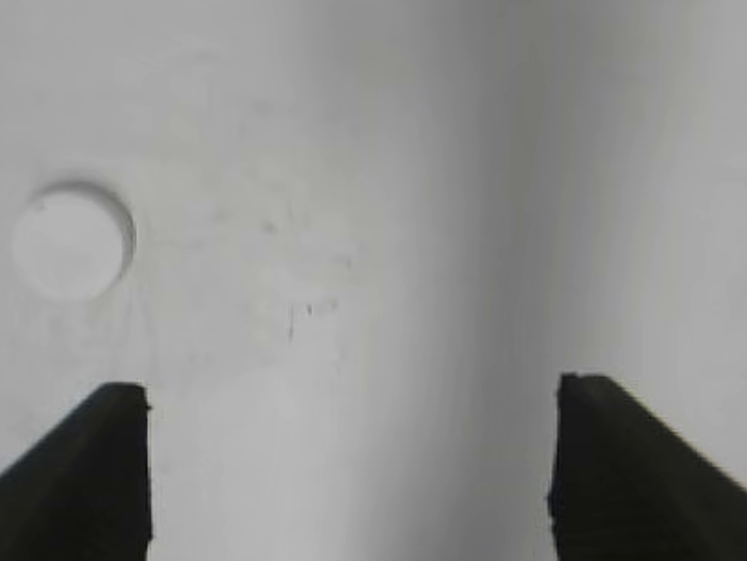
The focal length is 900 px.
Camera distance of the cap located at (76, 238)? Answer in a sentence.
Seen from the camera, the cap located at (76, 238) lies at a depth of 31.6 cm.
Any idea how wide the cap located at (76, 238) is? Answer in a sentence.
The real width of the cap located at (76, 238) is roughly 4.3 cm.
